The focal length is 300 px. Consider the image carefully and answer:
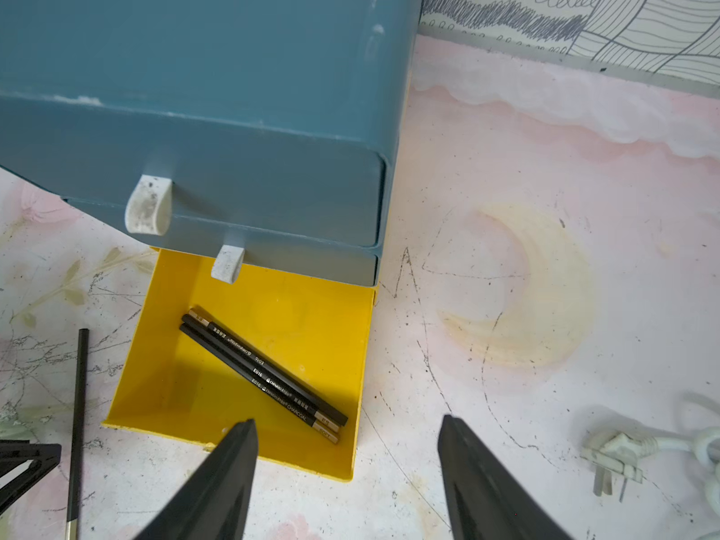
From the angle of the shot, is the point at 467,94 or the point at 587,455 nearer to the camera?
the point at 587,455

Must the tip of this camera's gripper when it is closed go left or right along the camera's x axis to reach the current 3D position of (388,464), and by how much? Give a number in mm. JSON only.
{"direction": "right", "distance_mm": 28}

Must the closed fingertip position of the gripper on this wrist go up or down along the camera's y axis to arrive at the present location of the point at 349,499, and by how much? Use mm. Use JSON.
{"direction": "down", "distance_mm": 128}

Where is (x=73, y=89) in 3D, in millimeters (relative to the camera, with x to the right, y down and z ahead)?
(-85, -50, 84)

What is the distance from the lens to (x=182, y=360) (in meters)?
0.282

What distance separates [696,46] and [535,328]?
1.148ft

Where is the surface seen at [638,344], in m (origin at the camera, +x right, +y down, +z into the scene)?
(0.243, 0.061, 0.280)

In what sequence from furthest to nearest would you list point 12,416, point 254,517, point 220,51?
point 12,416 > point 254,517 > point 220,51

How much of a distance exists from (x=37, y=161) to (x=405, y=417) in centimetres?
28.3

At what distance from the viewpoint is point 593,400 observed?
269 millimetres

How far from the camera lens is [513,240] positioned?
0.310 meters

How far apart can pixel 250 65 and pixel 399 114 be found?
0.045 meters

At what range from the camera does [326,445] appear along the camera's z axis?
25.6 cm

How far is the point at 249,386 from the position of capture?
275 mm

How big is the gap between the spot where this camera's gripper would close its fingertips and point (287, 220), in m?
0.084

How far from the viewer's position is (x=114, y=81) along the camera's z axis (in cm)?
8.4

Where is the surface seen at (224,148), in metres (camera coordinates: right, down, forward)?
(-0.042, -0.035, 0.091)

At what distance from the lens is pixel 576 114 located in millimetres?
349

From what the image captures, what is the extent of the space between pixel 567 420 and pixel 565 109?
1.003ft

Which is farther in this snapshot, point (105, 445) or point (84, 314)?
point (84, 314)

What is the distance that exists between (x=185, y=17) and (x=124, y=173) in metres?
0.064

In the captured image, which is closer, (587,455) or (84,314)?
(587,455)

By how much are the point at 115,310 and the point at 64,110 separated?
0.282 meters

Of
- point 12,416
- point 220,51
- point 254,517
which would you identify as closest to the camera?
point 220,51

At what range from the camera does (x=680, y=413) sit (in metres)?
0.264

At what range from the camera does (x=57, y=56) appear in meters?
0.087

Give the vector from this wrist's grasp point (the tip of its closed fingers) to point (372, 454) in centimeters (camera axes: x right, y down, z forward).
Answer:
(1.5, 9.7, 16.5)
